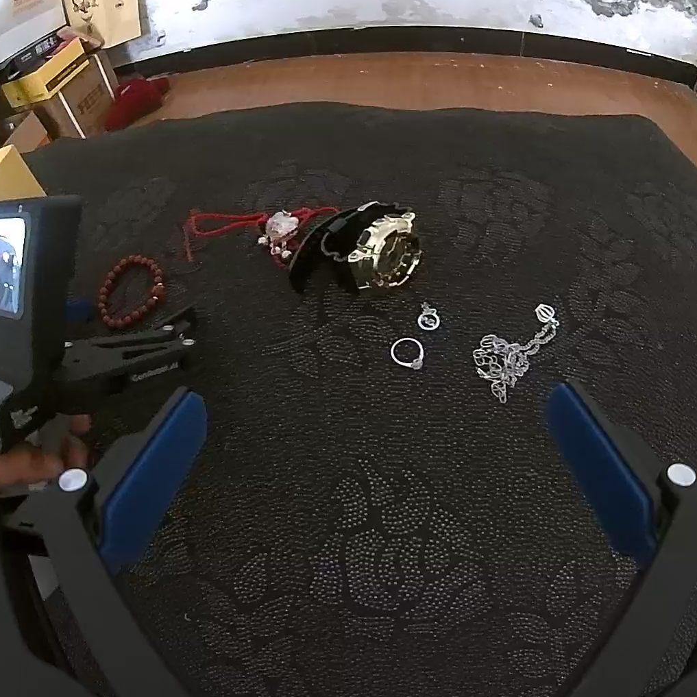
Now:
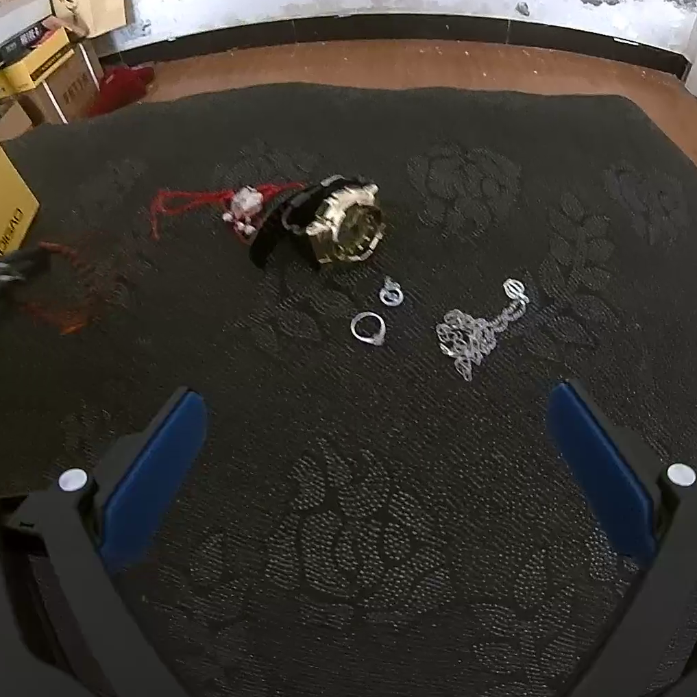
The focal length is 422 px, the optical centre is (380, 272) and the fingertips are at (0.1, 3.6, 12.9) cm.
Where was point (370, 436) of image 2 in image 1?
[411, 457]
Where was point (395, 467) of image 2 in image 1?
[435, 487]
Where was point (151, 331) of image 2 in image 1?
[189, 353]
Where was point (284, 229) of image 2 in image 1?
[322, 255]
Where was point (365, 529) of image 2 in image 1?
[407, 546]
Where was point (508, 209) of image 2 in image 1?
[538, 233]
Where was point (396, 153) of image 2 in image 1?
[428, 177]
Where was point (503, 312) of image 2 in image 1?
[536, 336]
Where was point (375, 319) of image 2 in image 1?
[413, 344]
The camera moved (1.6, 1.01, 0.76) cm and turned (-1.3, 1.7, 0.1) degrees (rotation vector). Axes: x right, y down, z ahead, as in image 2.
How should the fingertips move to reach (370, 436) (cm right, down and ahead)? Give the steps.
Match in image 1: (411, 457)
Lens distortion: too large to triangulate
Depth by eye ~ 20.9 cm
Right of the camera ~ -0.5 cm
Down from the camera ~ 8.6 cm
Offset = (right, down, depth) - fingertips = (-0.5, 8.6, 20.9) - (0.1, 3.6, 12.9) = (-0.6, 5.0, 8.0) cm
If I closed now, would that point be between the fingertips? no
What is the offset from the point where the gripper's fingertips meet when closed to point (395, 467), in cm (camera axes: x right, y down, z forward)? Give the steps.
Match in image 1: (435, 487)
Lens distortion: too large to triangulate
Depth by eye ~ 19.9 cm
Right of the camera ~ 0.8 cm
Down from the camera ~ 10.0 cm
Offset = (right, down, depth) - fingertips = (0.8, 10.0, 19.9) - (0.1, 3.6, 12.9) = (0.7, 6.4, 7.0) cm
If I closed now, would that point be between the fingertips? no
